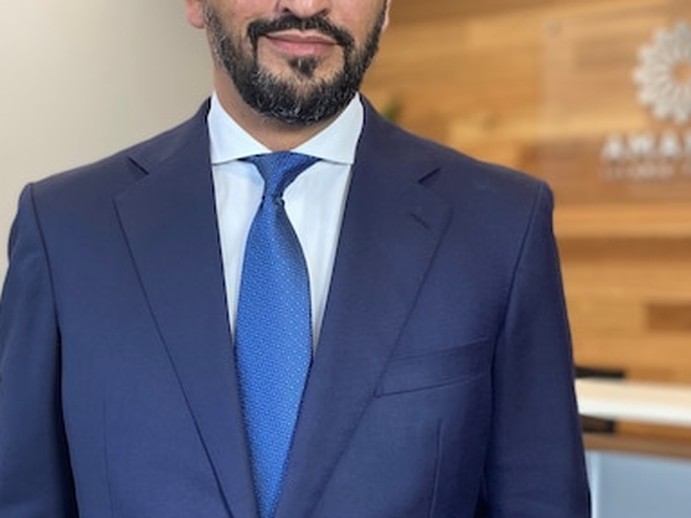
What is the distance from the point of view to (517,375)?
1301 mm

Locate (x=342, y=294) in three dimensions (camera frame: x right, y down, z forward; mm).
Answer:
(-3, 38, 1236)

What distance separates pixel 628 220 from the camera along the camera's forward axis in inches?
207

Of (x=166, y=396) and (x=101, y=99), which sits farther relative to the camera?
(x=101, y=99)

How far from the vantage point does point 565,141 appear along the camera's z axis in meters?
5.43

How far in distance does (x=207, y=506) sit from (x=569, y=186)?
444cm

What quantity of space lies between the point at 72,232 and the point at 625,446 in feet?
5.55

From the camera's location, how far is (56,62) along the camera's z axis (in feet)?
17.2

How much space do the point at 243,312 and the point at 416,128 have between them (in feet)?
15.6

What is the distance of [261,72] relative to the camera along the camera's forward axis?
1224 mm

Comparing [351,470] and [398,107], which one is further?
[398,107]

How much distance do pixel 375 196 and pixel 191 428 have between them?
33cm

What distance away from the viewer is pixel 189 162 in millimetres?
1328

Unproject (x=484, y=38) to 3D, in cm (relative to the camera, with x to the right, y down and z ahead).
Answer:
(70, -110, 571)

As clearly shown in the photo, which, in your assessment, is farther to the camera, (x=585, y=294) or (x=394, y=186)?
(x=585, y=294)

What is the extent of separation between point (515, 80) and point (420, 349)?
4551mm

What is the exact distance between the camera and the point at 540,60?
18.0 ft

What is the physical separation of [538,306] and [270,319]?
1.00 feet

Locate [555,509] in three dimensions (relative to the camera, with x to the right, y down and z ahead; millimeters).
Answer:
(236, 283, 1309)

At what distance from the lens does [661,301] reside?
519 centimetres

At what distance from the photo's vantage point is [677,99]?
198 inches
